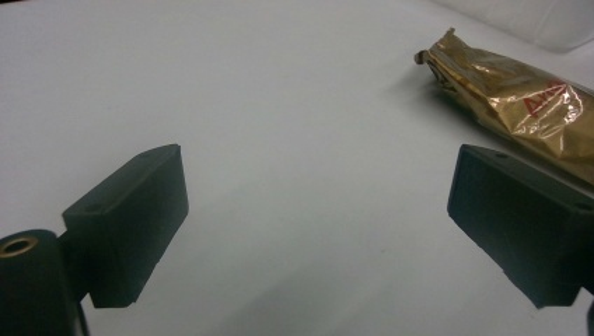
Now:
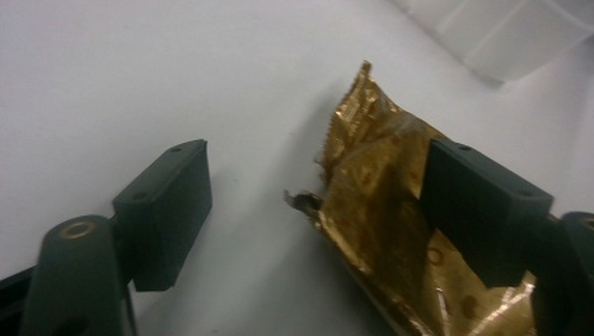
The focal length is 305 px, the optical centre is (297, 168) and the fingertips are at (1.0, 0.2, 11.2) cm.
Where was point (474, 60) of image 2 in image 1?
[542, 40]
